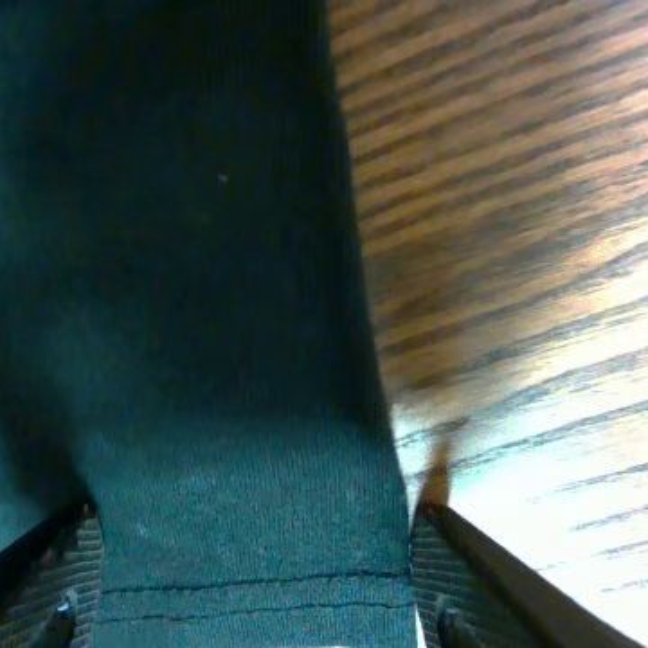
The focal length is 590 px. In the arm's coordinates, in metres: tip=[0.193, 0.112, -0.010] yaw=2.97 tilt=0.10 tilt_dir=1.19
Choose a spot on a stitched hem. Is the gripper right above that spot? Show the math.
Stitched hem: pixel (242, 600)
Going straight down, the gripper lands at: (252, 536)
Offset right in the picture ≈ -0.002 m
Offset up in the picture ≈ -0.008 m
Picture right, in the arm's axes = (cos(yaw), sin(yaw)) = (cos(2.97), sin(2.97)) = (-0.985, 0.171)
Picture up, in the arm's axes = (-sin(yaw), cos(yaw)) = (-0.171, -0.985)
Move = offset right × picture right + offset up × picture up = -0.002 × (-0.985, 0.171) + (-0.008) × (-0.171, -0.985) = (0.003, 0.008) m
New position = tip + move = (0.193, 0.112) + (0.003, 0.008) = (0.196, 0.120) m
Distance to move = √(0.003² + 0.008²) = 0.009 m
Lined up (within 0.02 m)? 0.009 < 0.02, so yes
